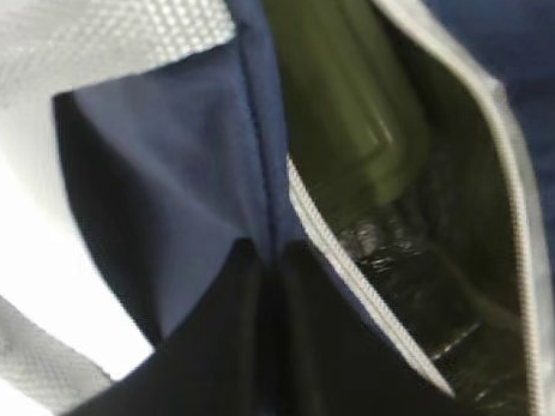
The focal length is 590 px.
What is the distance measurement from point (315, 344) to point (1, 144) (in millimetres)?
242

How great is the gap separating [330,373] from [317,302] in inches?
0.78

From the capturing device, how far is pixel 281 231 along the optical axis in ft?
0.366

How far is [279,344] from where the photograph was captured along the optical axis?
0.340 feet

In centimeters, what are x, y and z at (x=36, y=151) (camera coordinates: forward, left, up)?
(28.3, 11.7, 2.7)

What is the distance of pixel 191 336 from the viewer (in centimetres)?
8.2

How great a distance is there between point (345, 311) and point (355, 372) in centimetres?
1.7

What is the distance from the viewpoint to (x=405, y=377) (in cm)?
7.4

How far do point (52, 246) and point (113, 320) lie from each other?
0.049 m

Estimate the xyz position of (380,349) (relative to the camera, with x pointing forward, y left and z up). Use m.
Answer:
(0.081, -0.014, -0.019)

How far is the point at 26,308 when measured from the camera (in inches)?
11.30

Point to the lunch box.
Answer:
(330, 84)

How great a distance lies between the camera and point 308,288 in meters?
0.097

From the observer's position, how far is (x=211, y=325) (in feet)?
0.278

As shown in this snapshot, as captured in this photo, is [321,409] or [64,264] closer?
[321,409]

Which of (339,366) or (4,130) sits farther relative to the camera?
(4,130)

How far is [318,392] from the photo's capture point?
6.9cm

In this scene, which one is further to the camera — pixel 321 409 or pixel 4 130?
pixel 4 130

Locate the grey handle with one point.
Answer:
(24,47)
